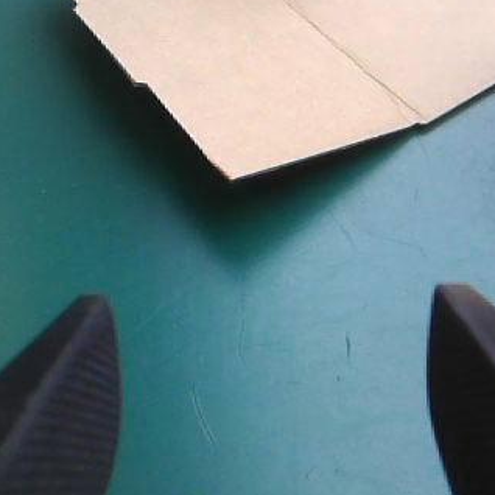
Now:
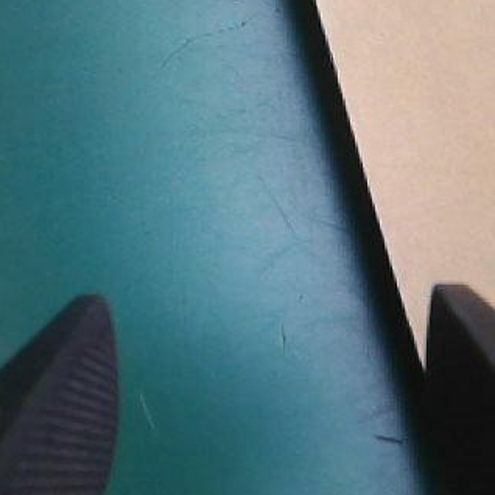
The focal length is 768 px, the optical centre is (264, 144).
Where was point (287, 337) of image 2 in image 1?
[352, 344]
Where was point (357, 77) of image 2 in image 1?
[410, 118]
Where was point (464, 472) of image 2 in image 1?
on the gripper
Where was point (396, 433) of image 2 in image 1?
hidden
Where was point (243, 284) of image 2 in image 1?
[304, 293]
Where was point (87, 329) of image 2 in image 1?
on the gripper
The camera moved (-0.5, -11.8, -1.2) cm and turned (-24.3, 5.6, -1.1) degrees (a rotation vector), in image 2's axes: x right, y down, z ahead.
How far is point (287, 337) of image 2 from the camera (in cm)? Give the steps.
In image 1: (352, 344)
Lens distortion: small
Without the rotation = (352, 344) rotated by (24.3, -5.6, 1.1) degrees = (274, 13)
Disparity in y = 13 - 337 = -324 px
Pixels from centre = 13 - 144 = -131 px
Depth = (focal length * move down - pixels from centre * move ahead) / disparity = (768 * (-11.8) - (-131) * (-1.2)) / (-324) = (-9062.4 - 157.2) / (-324) = -9219.6 / (-324) = 28.5 cm
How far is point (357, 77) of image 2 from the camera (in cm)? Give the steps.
In image 1: (410, 118)
Lens distortion: small
Without the rotation = (410, 118) rotated by (24.3, -5.6, 1.1) degrees = (348, -229)
Disparity in y = -229 - 77 = -306 px
Pixels from centre = -229 - 144 = -373 px
Depth = (focal length * move down - pixels from centre * move ahead) / disparity = (768 * (-11.8) - (-373) * (-1.2)) / (-306) = (-9062.4 - 447.6) / (-306) = -9510 / (-306) = 31.1 cm
